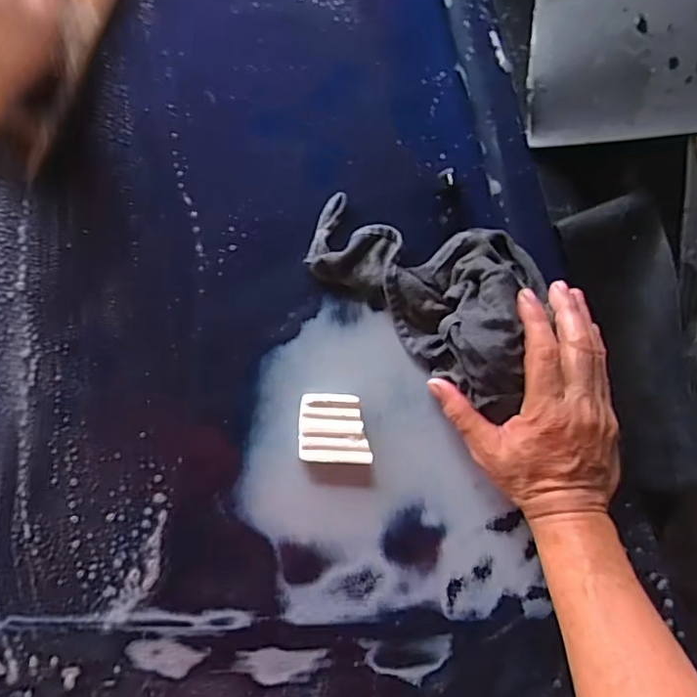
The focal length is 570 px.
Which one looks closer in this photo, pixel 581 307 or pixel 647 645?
pixel 647 645

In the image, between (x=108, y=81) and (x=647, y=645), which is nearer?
(x=647, y=645)

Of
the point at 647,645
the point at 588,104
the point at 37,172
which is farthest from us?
the point at 588,104

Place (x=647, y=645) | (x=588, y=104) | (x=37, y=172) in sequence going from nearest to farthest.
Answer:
(x=647, y=645), (x=37, y=172), (x=588, y=104)

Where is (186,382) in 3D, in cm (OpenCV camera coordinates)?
(-12.6, 2.6, 43.7)

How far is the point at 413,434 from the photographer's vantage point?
0.447 meters

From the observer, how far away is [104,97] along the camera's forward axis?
1.428 ft

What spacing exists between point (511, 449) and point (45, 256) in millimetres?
380

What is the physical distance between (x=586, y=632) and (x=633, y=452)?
176 millimetres

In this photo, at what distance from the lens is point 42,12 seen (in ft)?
1.180

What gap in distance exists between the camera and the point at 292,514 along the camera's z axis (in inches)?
17.35

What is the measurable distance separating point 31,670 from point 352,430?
1.039ft

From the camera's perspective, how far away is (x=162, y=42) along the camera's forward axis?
1.457ft

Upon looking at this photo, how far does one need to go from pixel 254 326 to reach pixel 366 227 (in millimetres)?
116

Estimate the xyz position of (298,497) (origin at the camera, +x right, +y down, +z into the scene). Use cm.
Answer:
(-3.9, 11.5, 44.0)

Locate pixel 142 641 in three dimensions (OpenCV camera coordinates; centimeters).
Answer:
(-16.1, 22.8, 44.3)

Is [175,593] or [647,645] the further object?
[175,593]

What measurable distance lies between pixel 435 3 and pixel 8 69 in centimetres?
32.7

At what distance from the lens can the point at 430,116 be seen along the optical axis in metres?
0.457

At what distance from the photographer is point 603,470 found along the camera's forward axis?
42.0cm

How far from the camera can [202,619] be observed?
442 mm

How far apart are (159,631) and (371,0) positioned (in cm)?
53.1

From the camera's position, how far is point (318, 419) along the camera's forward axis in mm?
430
